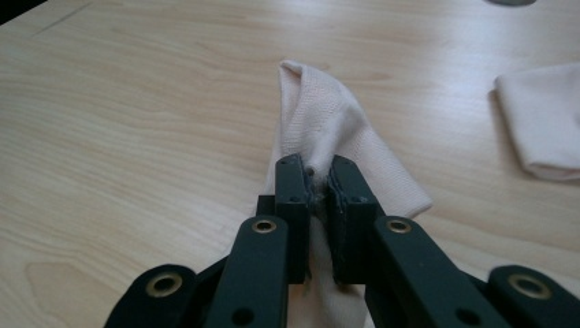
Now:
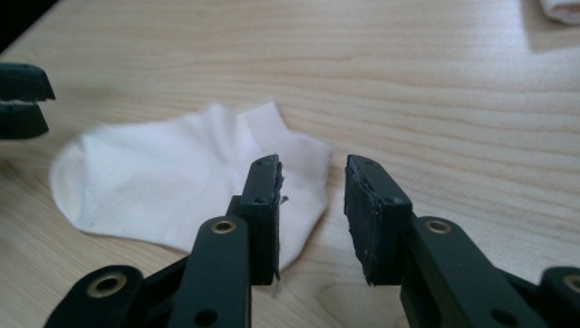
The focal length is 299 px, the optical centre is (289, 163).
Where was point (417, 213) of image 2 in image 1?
on the gripper
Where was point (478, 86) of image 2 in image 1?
[469, 223]
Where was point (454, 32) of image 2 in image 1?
[447, 160]
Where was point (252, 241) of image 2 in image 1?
on the gripper
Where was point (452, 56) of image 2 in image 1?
[445, 186]
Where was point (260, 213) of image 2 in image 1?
on the gripper
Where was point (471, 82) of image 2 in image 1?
[463, 217]
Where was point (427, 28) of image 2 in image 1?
[422, 149]
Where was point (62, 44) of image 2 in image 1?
[23, 66]
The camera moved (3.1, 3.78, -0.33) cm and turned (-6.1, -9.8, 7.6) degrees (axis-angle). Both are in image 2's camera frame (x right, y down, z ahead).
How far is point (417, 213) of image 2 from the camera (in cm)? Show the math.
In image 1: it moves with the camera, so can't triangulate
Depth by eye ≈ 11.8 cm
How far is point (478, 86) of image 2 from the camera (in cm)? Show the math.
In image 1: (469, 223)
Lens distortion: small
Without the rotation = (469, 223) rotated by (6.1, 9.8, -7.6) degrees = (550, 165)
Shift in y = 165 − 86 = 79 px
Pixels from centre = 165 − 163 = 2 px
Depth = (focal length × move down − pixels from centre × move ahead) / shift = (299 × 3.78 − 2 × (-0.33)) / 79 = (1130.22 − (-0.66)) / 79 = 1130.88 / 79 = 14.3 cm
